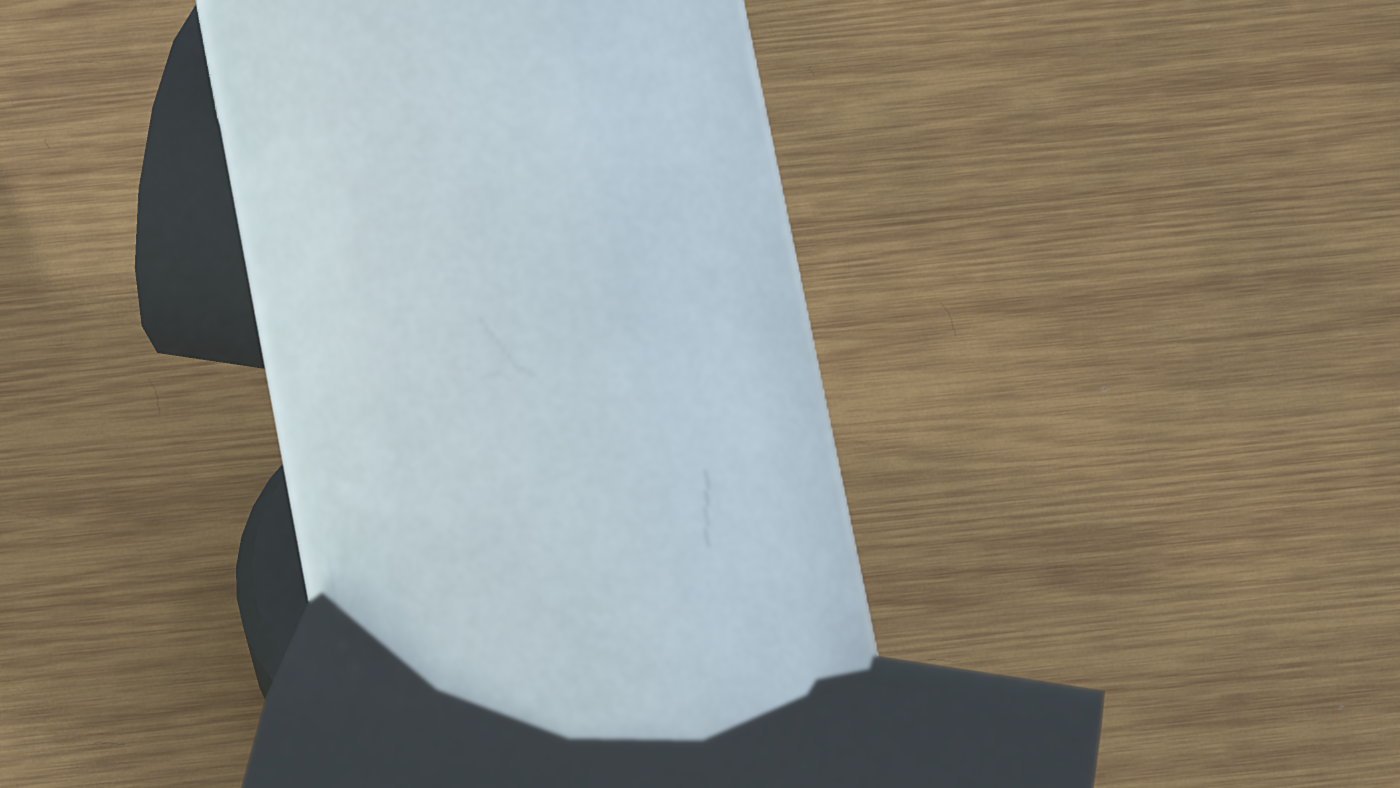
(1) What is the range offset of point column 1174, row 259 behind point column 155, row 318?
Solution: Roughly 204mm.
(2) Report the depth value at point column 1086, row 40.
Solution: Roughly 970mm.
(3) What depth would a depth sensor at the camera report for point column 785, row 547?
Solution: Roughly 362mm.
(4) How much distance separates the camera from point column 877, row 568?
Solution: Roughly 899mm.
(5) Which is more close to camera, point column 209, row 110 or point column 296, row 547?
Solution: Point column 209, row 110.
